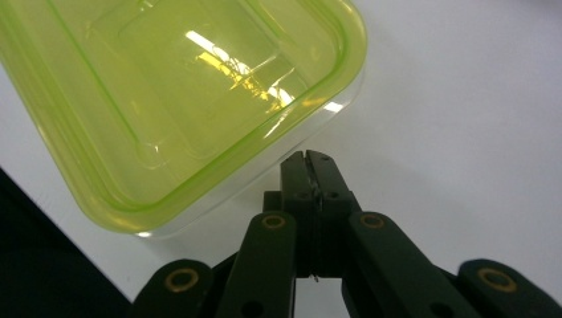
distance the spot at 51,260 and the spot at 361,202
Report lengths in cm.
Answer: Going straight from the spot at 51,260 to the spot at 361,202 covers 15.9 centimetres.
Any idea how far the spot at 186,114 is from the spot at 24,219? Report lengths in cm.
Answer: Measured in 3D, the distance from the spot at 186,114 to the spot at 24,219 is 10.2 centimetres.
How much distance separates the camera from the spot at 211,81? Report lengths in cm.
Answer: Seen from the camera, the spot at 211,81 lies at a depth of 14.8 centimetres.
Distance of the spot at 400,153 from the lens? Report lengths in cm.
Answer: The scene depth at the spot at 400,153 is 13.8 centimetres.
